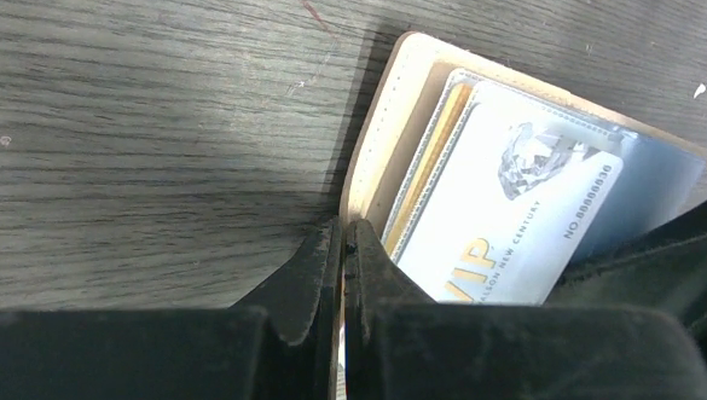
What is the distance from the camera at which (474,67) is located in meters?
0.15

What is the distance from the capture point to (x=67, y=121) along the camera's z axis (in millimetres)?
102

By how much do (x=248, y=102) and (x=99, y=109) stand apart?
0.106ft

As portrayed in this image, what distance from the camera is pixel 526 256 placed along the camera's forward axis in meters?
0.15

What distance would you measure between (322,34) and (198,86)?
0.03 meters

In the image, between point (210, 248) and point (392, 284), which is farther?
point (210, 248)

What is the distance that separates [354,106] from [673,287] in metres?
0.12

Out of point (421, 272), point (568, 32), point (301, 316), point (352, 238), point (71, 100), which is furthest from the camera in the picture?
point (568, 32)

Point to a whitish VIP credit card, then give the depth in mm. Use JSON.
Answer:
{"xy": [513, 202], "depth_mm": 146}

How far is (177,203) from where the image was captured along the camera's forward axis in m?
0.12

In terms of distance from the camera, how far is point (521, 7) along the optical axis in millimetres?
160

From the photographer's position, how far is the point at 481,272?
15.3cm

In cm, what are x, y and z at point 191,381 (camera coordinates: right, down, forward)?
(-1.0, 1.1, 3.2)

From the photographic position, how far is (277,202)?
0.14m

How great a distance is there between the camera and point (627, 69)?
0.678 feet

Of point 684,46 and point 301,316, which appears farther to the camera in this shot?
point 684,46

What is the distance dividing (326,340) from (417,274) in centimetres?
7.1

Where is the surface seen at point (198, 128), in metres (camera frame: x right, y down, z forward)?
(-0.035, -0.016, 0.118)
